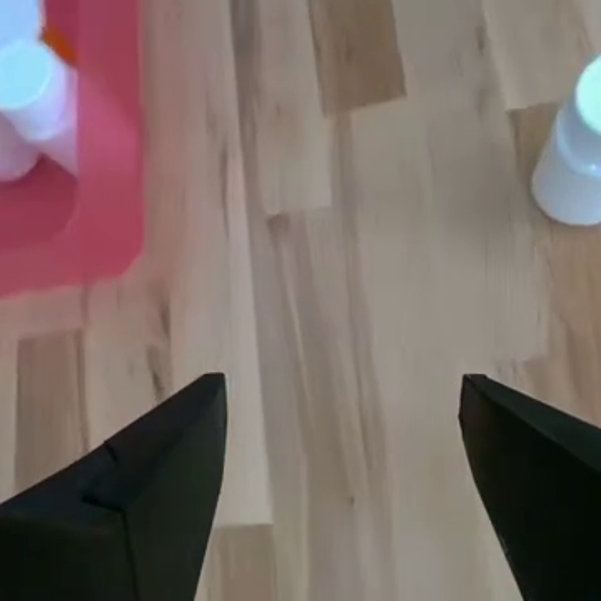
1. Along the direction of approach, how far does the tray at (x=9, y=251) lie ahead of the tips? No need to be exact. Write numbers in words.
five inches
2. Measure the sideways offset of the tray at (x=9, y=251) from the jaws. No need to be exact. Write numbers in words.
left: five inches
